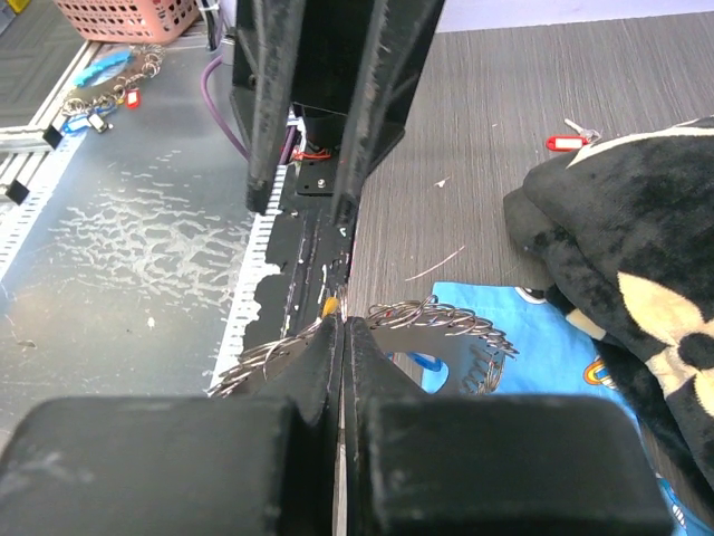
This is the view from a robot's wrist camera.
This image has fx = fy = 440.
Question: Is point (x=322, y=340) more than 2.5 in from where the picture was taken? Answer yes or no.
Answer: Yes

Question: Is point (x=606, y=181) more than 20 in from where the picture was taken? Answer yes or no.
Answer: No

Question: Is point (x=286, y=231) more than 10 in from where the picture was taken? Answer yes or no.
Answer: Yes

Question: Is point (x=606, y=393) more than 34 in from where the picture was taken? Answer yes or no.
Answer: No

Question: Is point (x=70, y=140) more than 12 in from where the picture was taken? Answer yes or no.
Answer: Yes

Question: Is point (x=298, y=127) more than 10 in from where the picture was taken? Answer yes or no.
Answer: Yes

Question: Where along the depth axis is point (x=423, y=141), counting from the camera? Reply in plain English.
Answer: About 23 in from the camera.

